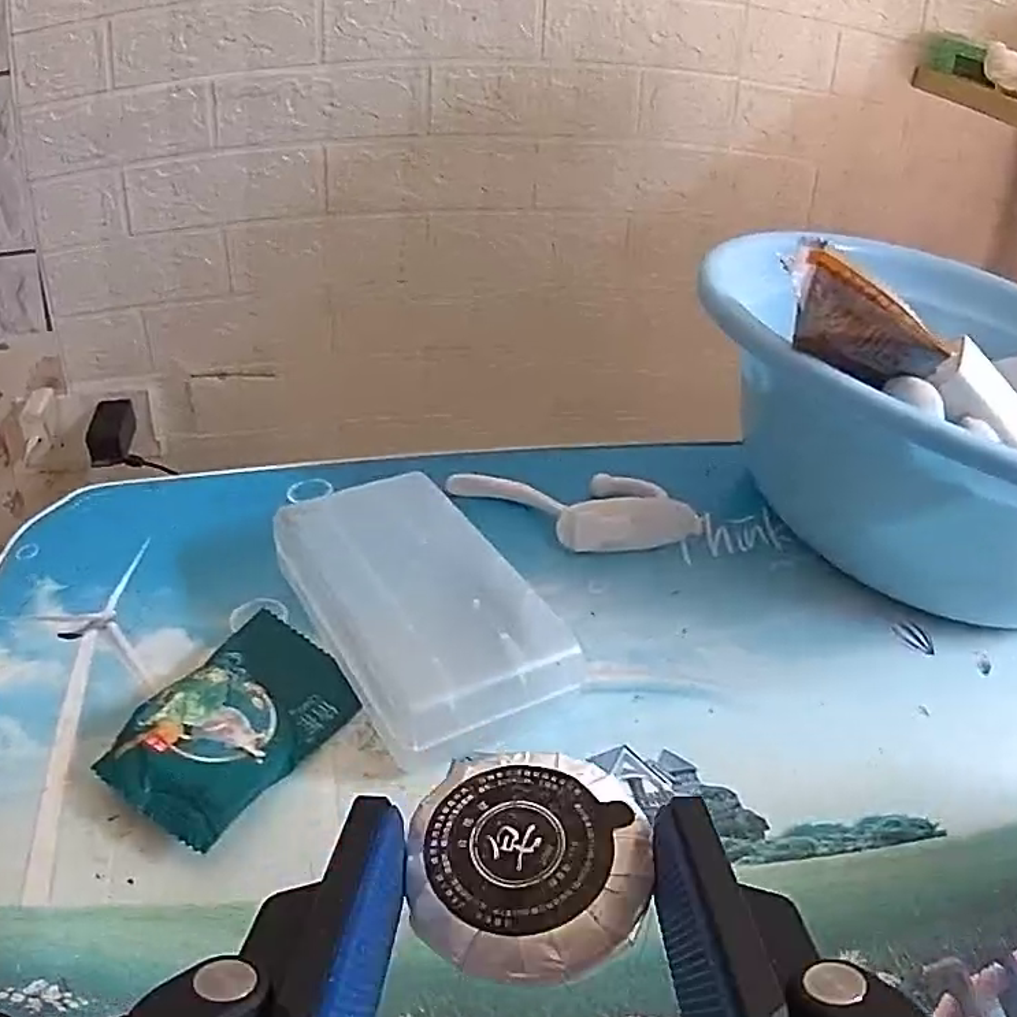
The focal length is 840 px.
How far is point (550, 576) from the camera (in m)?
0.31
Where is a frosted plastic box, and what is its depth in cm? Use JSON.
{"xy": [445, 644], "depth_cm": 23.7}
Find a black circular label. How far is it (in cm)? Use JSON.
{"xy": [520, 847], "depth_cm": 11.9}
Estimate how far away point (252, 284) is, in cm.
75.5
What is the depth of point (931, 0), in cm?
61.4
